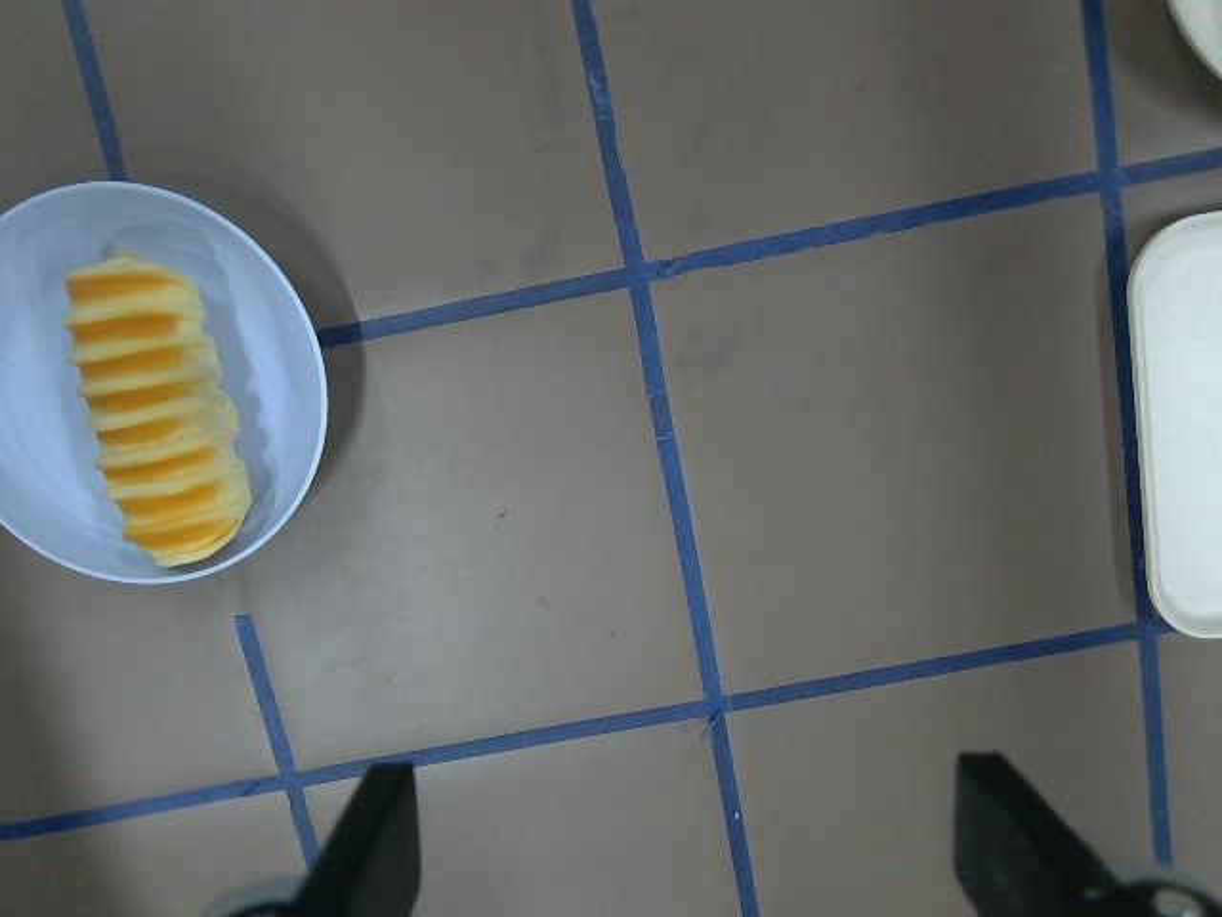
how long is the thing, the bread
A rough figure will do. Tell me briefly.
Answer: I'd guess 6 inches.
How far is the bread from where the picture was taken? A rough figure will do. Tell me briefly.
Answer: Somewhere near 17 inches.
